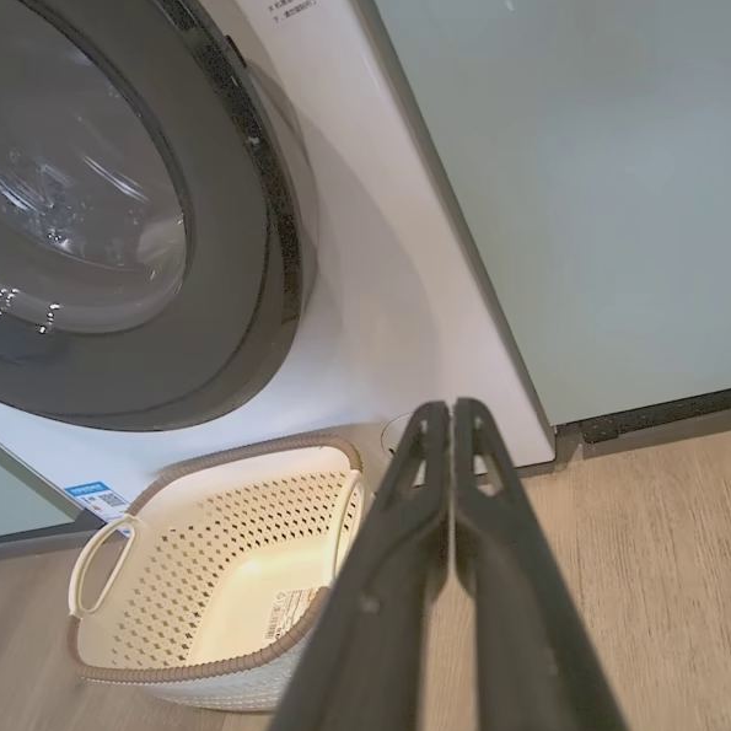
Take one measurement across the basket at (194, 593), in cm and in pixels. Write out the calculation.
Physical size: about 23.5 cm
Edge pixels: (151, 692), (261, 445)
Apparent size = sqrt((261 - 151)^2 + (692 - 445)^2) = 270 px
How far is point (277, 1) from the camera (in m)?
0.344
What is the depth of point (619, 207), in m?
0.420
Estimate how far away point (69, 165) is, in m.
0.453
